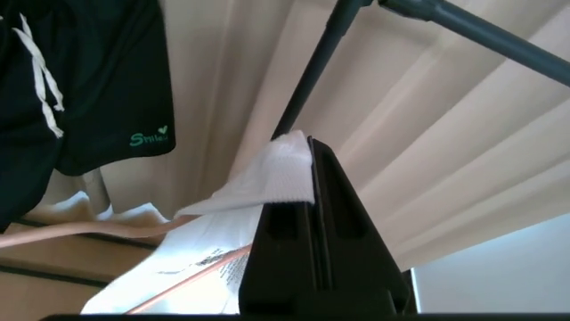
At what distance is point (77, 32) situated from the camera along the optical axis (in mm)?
383

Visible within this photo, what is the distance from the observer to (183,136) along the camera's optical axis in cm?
80.1

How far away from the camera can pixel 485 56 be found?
512 mm

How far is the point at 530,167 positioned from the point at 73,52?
1.02 m

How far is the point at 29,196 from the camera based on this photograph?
21.06 inches

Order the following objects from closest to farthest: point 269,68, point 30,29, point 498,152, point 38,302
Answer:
point 30,29 → point 269,68 → point 498,152 → point 38,302

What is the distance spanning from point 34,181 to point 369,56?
25.93 inches

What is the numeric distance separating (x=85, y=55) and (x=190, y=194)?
0.78 m

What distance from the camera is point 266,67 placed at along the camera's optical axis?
57.5 cm

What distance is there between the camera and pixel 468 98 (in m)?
0.60

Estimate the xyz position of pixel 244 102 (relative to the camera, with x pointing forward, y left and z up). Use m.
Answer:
(0.673, 0.089, 0.133)

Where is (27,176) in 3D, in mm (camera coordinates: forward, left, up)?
(506, 449, -29)

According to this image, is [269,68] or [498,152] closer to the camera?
[269,68]

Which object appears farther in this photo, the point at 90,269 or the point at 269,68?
the point at 90,269

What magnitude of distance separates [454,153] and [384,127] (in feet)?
0.70

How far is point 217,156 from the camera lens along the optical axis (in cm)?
90.0

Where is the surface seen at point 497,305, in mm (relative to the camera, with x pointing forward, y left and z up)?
(1044, -779, -526)

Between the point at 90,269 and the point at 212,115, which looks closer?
the point at 212,115

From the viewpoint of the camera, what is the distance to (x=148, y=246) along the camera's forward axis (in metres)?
1.16

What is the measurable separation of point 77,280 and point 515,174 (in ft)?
4.79

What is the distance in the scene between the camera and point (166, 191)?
3.332ft

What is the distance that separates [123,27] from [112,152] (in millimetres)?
308

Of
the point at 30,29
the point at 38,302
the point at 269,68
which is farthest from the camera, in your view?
the point at 38,302
